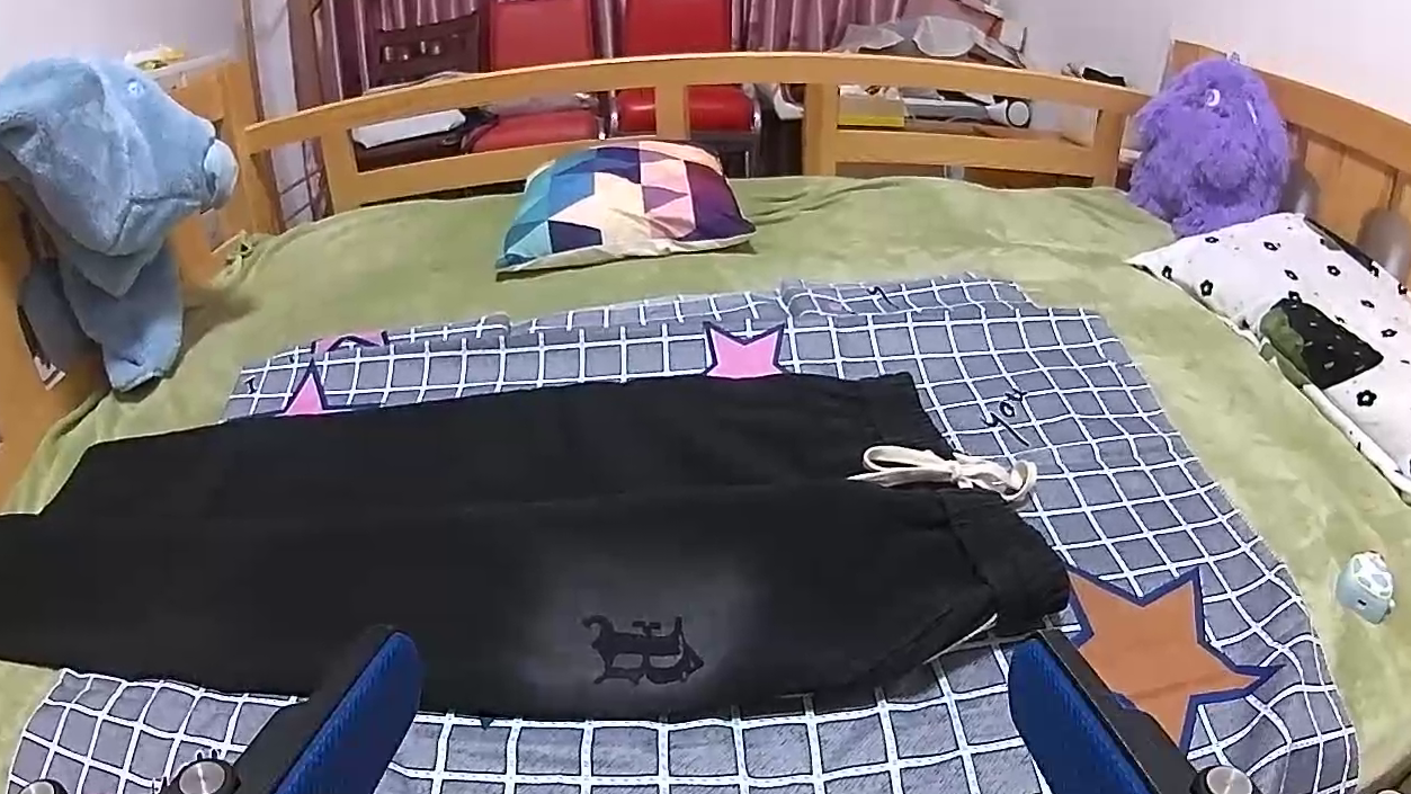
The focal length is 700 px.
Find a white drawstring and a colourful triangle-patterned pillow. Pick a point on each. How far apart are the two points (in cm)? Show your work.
White drawstring: at (950, 473), depth: about 50.4 cm
Colourful triangle-patterned pillow: at (630, 208), depth: about 95.1 cm
Gap across the image: about 46.1 cm
Depth gap = 95.1 - 50.4 = 44.7 cm
Distance = sqrt(gap across the image^2 + depth gap^2) = sqrt(46.1^2 + 44.7^2) = 64.2 cm
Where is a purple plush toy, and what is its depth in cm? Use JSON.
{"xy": [1209, 146], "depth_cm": 96.3}
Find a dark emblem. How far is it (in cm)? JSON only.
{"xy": [643, 648], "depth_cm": 40.4}
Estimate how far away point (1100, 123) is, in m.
1.218
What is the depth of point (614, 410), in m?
0.622
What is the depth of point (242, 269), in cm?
104.2
